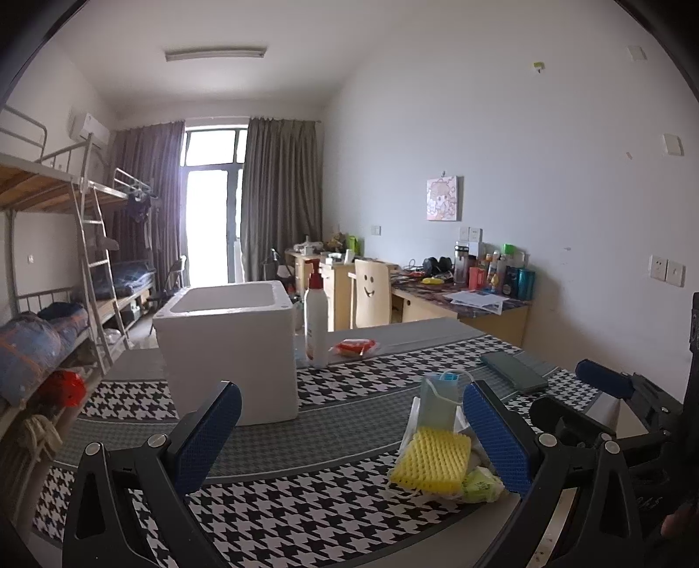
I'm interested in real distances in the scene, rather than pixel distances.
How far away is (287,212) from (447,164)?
2.708 metres

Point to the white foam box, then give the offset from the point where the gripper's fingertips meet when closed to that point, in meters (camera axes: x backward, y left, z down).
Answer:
(232, 345), offset (-0.156, 0.137, 0.013)

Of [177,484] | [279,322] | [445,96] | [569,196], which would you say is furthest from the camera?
[445,96]

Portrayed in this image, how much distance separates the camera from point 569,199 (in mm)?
865

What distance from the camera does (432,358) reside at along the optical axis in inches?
21.61

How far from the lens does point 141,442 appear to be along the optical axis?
9.37 inches

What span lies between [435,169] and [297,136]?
2791 millimetres

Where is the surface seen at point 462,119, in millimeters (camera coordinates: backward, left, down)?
(-1328, -718, -1194)

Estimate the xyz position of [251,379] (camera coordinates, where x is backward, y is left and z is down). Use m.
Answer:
(-0.305, 0.123, 0.092)

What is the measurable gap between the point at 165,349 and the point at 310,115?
4.424 metres

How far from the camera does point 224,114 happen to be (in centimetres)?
289.8

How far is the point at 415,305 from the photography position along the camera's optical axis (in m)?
1.138

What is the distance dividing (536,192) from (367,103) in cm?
223.0

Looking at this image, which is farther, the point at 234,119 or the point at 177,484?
the point at 234,119

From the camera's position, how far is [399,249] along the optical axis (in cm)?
219.4

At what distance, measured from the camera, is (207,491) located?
0.664ft

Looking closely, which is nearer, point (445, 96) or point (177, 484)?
point (177, 484)

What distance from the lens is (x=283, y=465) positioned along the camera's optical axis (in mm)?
262
